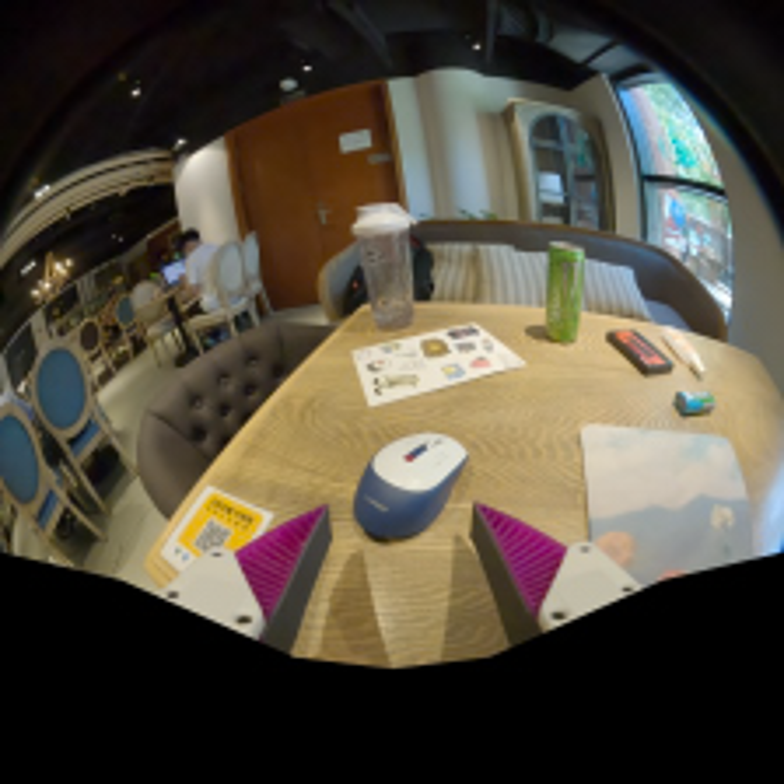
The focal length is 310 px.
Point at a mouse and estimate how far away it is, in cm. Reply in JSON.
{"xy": [404, 488], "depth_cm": 21.9}
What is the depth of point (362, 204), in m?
2.71
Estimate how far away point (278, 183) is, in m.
2.64
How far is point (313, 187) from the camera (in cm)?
264.6
